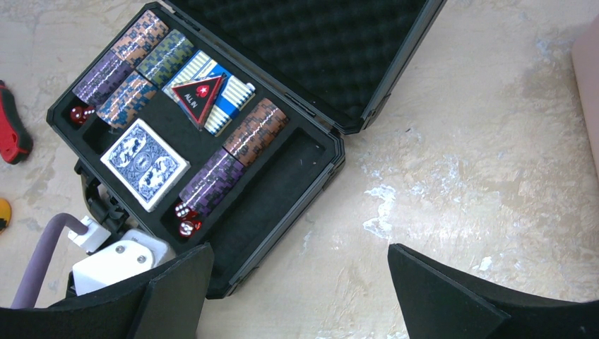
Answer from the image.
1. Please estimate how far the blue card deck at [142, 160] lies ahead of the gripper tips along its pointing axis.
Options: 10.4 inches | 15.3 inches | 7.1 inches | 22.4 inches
7.1 inches
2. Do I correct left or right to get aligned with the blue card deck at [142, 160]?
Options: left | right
left
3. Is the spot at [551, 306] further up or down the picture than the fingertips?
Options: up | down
down
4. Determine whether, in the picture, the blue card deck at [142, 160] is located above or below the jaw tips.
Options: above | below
above
